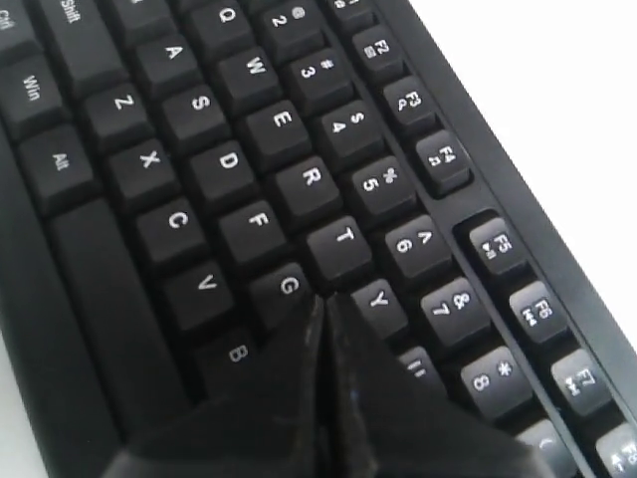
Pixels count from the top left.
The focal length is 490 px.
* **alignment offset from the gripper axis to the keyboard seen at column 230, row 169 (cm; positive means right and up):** (-2, 4)
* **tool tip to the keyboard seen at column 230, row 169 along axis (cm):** 3
